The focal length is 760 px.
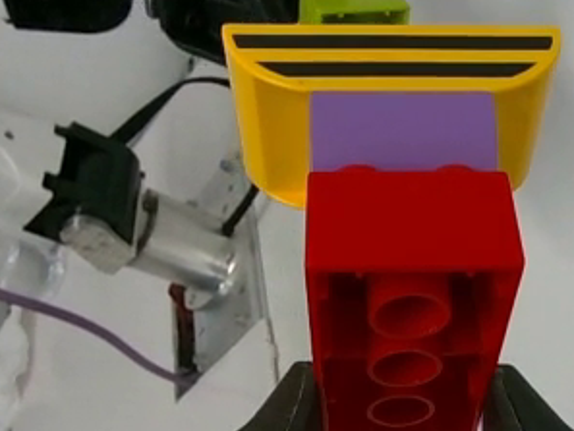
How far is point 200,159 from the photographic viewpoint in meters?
0.791

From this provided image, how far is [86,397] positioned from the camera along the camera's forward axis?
0.821 metres

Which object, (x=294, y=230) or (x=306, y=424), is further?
(x=294, y=230)

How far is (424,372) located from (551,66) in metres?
0.057

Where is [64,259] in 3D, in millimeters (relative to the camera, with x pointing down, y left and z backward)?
(57, 270, -997)

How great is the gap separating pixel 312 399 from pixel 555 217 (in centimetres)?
29.5

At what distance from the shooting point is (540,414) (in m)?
0.107

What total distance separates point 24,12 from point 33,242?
1.854 feet

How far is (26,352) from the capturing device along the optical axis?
1014 millimetres

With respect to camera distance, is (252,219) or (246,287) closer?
(246,287)

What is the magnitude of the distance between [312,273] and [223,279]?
54.3 centimetres

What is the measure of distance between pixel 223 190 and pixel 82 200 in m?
0.164

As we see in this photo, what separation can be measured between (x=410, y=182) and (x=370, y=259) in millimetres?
15

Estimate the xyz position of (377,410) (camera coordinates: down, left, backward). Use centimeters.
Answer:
(3.6, -1.6, -13.6)

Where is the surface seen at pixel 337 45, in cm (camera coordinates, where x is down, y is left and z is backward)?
(-3.0, -0.9, -13.7)

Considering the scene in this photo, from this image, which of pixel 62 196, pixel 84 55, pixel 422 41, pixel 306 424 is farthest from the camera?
pixel 84 55

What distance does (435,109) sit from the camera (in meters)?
0.120

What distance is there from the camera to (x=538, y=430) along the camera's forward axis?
0.100 m

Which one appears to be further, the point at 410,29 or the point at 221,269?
the point at 221,269

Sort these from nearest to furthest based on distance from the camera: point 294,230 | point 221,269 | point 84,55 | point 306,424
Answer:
point 306,424 → point 294,230 → point 221,269 → point 84,55

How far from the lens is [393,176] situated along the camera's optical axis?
11.3cm

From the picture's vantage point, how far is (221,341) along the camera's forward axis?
619 mm

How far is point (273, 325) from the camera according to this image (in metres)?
0.577
